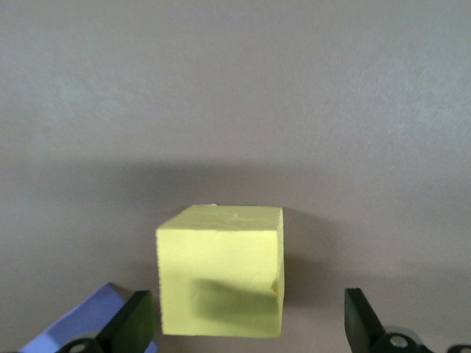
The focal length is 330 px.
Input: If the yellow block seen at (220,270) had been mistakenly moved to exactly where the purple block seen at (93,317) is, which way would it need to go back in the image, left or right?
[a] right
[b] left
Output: [a]
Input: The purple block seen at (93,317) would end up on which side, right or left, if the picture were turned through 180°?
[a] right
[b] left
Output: [a]
